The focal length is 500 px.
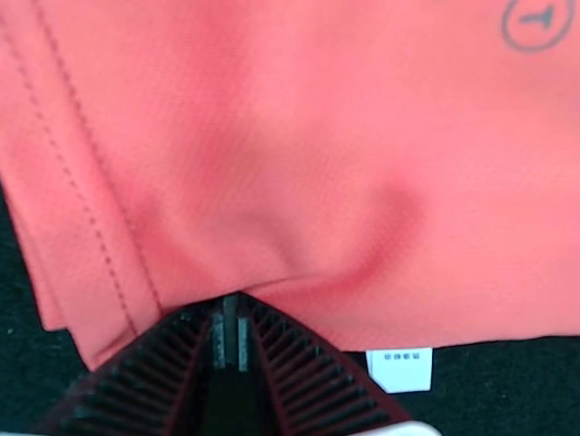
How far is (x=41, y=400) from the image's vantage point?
12.5 centimetres

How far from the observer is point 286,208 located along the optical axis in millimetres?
108

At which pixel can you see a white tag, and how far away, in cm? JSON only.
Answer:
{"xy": [404, 368], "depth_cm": 13.0}

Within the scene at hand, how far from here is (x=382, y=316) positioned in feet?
0.392

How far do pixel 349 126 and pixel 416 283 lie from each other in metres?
0.040

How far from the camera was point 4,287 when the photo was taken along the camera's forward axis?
0.371ft

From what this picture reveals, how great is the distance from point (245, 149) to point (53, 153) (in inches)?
1.48

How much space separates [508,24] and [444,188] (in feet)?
0.116

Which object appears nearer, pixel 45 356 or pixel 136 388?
pixel 136 388

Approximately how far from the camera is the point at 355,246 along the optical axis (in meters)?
0.115

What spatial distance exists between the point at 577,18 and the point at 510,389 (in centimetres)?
9.2

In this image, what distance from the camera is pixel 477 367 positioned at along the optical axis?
0.132m

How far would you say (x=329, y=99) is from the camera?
0.338ft

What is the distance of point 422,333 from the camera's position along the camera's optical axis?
0.122m

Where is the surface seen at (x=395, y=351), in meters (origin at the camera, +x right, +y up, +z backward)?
(0.027, -0.034, -0.127)

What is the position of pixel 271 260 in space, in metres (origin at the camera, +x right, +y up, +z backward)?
(-0.004, -0.010, -0.115)
